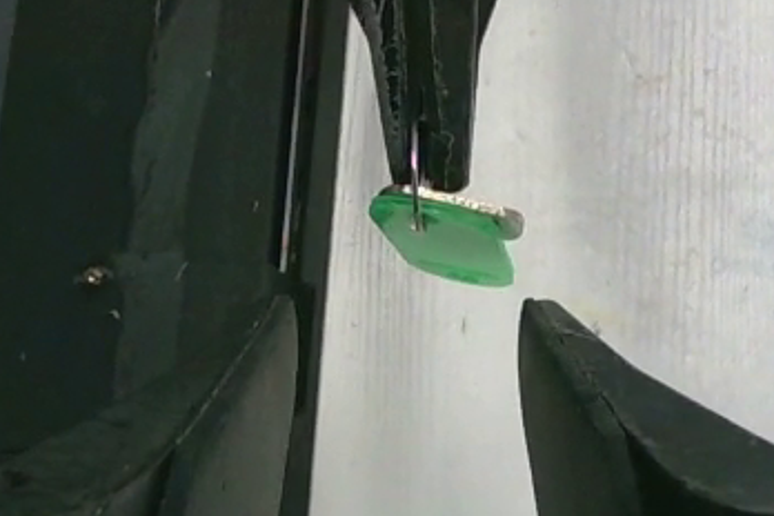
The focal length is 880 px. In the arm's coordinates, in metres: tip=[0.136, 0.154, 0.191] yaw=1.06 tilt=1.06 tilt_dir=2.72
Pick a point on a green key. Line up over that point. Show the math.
Green key: at (457, 241)
Spot straight below the gripper: (487, 354)
Offset right in the picture: about 0.010 m, ignoring height (the point only appears left of the landing spot because of the viewpoint)
Offset up in the picture: about 0.013 m
Picture right, in the arm's axes = (cos(yaw), sin(yaw)) = (cos(1.06), sin(1.06)) = (0.489, 0.872)
Picture up, in the arm's axes = (-sin(yaw), cos(yaw)) = (-0.872, 0.489)
Move = offset right * picture right + offset up * picture up = 0.010 * (0.489, 0.872) + 0.013 * (-0.872, 0.489) = (-0.006, 0.015) m
New position = tip + move = (0.136, 0.154) + (-0.006, 0.015) = (0.130, 0.169) m
Length of the move = sqrt((-0.006)^2 + 0.015^2) = 0.016 m
Lined up to begin with (within 0.02 m)? 0.016 < 0.02, so yes
